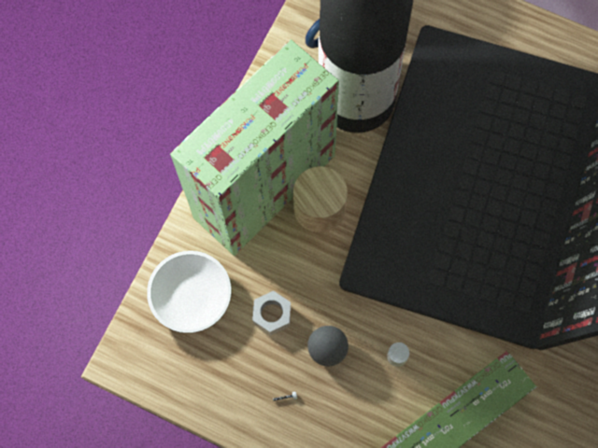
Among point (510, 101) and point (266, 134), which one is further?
point (510, 101)

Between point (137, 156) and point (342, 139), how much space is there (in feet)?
2.392

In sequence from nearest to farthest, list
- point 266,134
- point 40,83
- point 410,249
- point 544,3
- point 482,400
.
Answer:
1. point 266,134
2. point 482,400
3. point 410,249
4. point 544,3
5. point 40,83

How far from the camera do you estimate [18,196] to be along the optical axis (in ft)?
6.063

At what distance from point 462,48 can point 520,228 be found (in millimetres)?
224

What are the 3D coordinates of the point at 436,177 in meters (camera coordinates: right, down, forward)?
(0.152, -0.051, 1.189)

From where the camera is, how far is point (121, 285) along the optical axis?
1800 mm

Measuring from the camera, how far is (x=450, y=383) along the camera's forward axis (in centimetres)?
113.4

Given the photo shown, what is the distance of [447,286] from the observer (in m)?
1.152

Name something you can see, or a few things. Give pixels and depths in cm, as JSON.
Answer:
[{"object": "laptop", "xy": [486, 195], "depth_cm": 118.1}, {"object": "box", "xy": [259, 147], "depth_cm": 99.7}]

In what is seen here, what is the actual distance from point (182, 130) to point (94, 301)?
33.6 centimetres

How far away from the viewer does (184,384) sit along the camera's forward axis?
113.7 cm

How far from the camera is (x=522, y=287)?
45.30 inches

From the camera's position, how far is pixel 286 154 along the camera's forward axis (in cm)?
105.5

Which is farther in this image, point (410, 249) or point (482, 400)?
point (410, 249)

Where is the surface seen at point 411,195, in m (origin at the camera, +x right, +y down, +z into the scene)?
(0.124, -0.031, 1.183)

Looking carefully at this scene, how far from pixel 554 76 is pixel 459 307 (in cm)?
29.5

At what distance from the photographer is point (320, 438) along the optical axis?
111.9 centimetres
